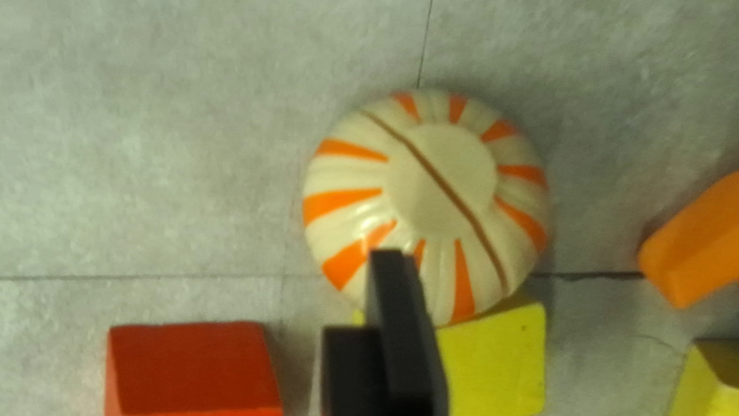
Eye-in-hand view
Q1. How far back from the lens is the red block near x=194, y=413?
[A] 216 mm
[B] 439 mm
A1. A

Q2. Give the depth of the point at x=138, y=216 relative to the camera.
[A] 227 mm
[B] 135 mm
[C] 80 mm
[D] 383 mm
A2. A

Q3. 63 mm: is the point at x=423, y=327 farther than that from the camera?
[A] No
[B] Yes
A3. B

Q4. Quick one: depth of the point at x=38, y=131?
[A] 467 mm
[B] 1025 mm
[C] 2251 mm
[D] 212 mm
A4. D

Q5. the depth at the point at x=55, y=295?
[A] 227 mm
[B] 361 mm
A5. A

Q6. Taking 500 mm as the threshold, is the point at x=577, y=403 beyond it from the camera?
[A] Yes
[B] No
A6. B

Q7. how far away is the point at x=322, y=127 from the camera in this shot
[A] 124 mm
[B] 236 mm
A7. B

